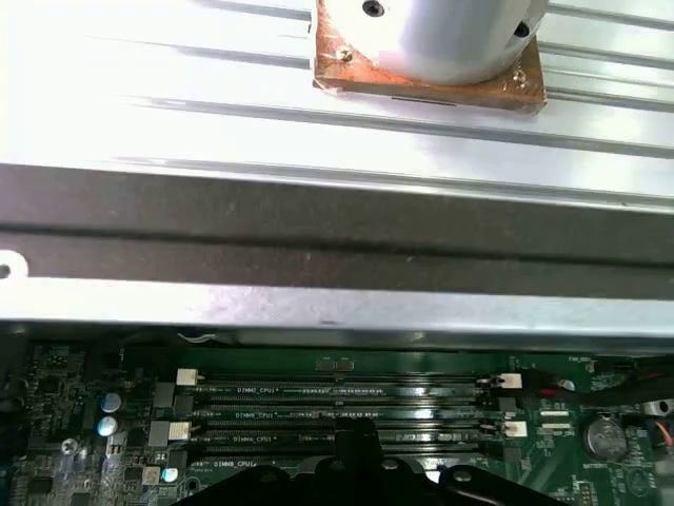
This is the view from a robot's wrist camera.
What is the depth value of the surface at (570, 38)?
31.1 cm.
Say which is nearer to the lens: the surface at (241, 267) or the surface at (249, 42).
The surface at (241, 267).
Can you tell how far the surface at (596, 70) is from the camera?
30.6 cm.
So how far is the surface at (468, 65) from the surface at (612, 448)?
22.3 cm.
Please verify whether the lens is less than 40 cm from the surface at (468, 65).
Yes.
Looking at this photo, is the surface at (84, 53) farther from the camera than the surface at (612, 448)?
Yes.
